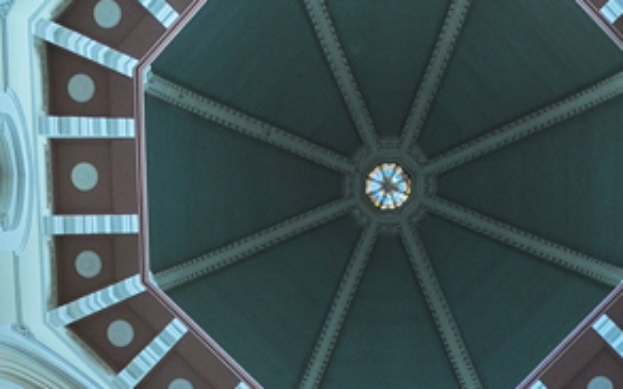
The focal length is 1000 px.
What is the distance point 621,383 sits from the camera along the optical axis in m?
14.4

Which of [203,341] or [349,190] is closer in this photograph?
[203,341]

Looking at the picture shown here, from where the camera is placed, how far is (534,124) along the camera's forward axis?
16873 mm

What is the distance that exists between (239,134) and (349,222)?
2.68m

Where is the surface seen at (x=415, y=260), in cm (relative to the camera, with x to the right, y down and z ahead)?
(189, 119, 1812)

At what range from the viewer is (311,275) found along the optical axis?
18.1 m

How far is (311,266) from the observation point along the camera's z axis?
18.2 meters

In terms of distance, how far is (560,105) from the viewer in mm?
16278

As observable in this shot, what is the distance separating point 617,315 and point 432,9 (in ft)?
19.0

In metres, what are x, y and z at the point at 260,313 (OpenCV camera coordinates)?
(-0.87, 2.03, 17.37)

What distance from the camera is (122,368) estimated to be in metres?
14.6

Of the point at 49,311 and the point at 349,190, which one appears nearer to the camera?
the point at 49,311

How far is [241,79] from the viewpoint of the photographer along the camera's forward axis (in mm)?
16898

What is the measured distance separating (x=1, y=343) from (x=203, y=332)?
135 inches

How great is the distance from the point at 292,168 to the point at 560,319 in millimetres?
5397

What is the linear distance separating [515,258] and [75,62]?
8.27 metres

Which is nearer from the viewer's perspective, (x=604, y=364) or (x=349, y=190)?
(x=604, y=364)

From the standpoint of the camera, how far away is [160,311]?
1528 centimetres

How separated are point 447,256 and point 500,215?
124 cm

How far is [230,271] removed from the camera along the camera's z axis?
17.4 meters

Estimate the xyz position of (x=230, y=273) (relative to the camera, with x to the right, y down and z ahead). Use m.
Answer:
(-1.39, 1.35, 17.41)
